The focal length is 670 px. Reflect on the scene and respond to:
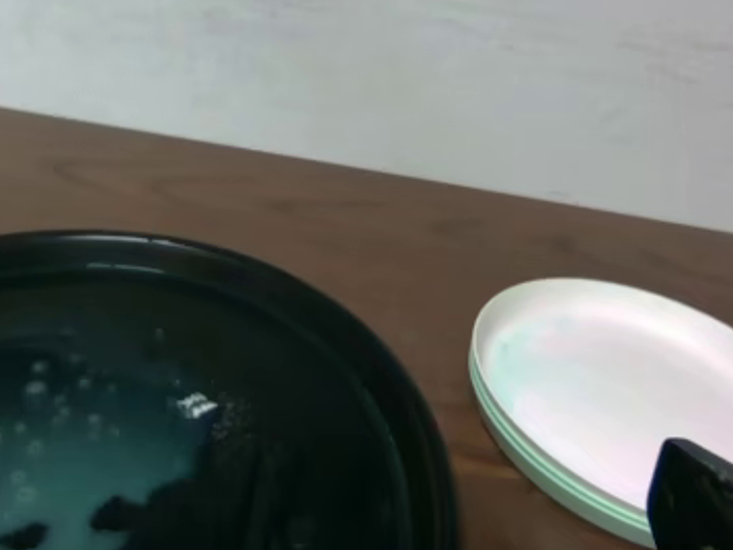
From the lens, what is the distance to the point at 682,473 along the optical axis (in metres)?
0.091

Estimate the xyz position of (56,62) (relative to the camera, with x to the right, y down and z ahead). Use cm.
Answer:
(-28.9, -19.8, 59.2)

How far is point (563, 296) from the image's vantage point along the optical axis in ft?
1.385

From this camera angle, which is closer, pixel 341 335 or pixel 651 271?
pixel 341 335

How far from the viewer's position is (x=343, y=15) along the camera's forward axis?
0.542 metres

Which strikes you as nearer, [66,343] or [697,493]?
[697,493]

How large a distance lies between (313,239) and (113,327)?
17.2 cm

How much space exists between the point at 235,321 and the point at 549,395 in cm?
18.2

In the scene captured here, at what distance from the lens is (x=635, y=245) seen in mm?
552

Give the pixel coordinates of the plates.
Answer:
(664,397)

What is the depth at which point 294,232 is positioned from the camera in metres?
0.496

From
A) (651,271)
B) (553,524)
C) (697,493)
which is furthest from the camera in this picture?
(651,271)

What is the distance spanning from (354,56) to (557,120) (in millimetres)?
179

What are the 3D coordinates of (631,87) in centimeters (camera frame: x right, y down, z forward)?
(21.2, -15.1, 54.8)

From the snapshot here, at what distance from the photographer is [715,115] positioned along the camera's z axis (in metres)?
0.552

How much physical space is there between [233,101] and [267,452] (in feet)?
1.230

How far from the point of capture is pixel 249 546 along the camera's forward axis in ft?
0.891

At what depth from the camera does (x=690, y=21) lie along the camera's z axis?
1.703 ft
